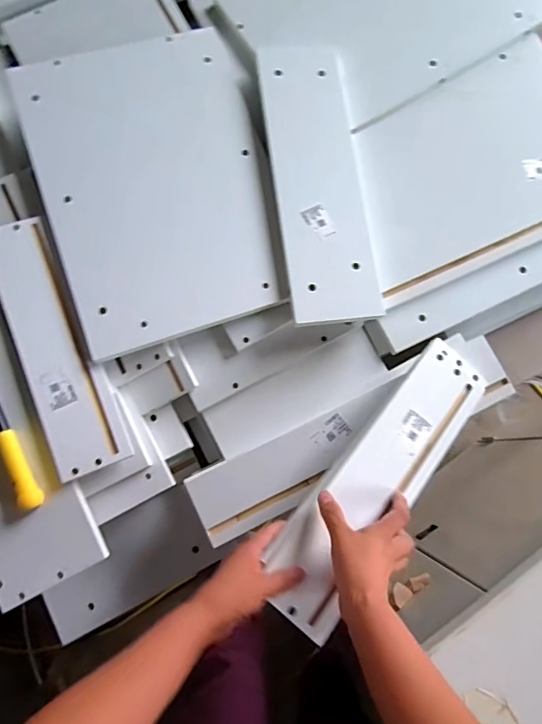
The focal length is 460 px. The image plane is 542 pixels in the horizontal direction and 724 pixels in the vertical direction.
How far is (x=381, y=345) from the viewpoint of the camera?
2.462 feet

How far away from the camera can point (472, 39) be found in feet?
2.742

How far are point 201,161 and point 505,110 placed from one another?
1.754 ft

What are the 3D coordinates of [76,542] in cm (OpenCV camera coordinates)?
(-26.6, 24.6, 63.2)

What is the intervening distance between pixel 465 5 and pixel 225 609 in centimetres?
105.4

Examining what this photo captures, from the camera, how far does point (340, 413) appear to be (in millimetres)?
681

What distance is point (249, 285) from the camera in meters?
0.713

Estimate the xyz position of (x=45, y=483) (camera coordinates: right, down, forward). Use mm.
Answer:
(-313, 169, 642)

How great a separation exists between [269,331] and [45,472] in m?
0.379

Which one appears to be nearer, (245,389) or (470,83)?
(245,389)

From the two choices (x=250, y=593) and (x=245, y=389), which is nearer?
(x=250, y=593)

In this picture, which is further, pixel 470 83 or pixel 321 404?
pixel 470 83

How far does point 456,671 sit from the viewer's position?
50.5cm

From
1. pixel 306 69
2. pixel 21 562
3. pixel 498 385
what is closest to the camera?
pixel 21 562

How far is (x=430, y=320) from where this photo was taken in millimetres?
746

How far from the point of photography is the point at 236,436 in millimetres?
730

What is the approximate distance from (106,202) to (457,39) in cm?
68.7

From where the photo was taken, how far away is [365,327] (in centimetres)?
75.4

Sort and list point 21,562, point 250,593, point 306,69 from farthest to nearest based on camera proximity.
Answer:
point 306,69
point 21,562
point 250,593

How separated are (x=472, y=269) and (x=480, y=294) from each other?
4.3 cm

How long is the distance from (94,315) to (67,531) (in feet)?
0.992

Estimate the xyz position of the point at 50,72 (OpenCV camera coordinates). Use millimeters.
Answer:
(-354, -467, 751)

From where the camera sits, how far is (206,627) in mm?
456
